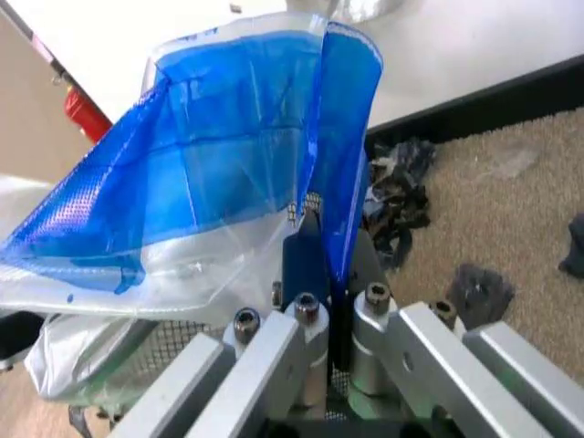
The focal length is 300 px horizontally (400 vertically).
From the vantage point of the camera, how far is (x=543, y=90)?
35.4cm

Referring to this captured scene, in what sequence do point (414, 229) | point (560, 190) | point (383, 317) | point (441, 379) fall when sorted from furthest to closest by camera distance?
point (414, 229)
point (560, 190)
point (383, 317)
point (441, 379)

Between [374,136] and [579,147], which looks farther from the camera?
[374,136]

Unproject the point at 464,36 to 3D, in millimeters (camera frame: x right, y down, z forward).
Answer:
(218, -175, 360)

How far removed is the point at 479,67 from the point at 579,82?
10.1 centimetres

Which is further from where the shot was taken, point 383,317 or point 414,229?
point 414,229

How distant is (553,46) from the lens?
0.330 m

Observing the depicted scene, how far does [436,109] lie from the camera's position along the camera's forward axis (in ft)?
1.414

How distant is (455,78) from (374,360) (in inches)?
15.99

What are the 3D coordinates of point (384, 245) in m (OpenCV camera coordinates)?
(0.141, 0.023, 0.434)

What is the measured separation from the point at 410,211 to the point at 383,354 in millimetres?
369

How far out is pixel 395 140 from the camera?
1.608ft

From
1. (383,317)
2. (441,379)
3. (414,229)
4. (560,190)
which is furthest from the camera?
(414,229)

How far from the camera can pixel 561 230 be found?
30.2cm

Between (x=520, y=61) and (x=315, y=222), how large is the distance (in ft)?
1.253

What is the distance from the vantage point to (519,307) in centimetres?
29.4

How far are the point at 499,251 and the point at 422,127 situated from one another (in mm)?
185

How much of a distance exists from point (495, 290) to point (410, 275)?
9.7 centimetres

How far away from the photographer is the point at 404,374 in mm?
80

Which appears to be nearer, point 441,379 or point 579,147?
point 441,379

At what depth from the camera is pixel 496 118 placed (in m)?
0.396

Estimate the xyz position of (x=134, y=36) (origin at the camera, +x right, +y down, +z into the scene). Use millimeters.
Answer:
(-324, -296, 615)

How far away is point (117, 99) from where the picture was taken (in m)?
0.794
